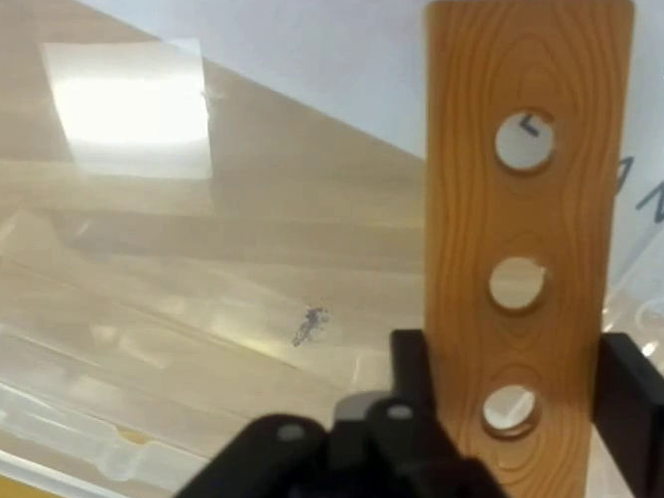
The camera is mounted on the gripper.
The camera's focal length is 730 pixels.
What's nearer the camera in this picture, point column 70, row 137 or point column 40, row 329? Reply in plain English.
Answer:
That would be point column 70, row 137.
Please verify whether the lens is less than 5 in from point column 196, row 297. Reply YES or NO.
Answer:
NO
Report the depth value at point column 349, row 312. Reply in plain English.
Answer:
Approximately 8.7 in.
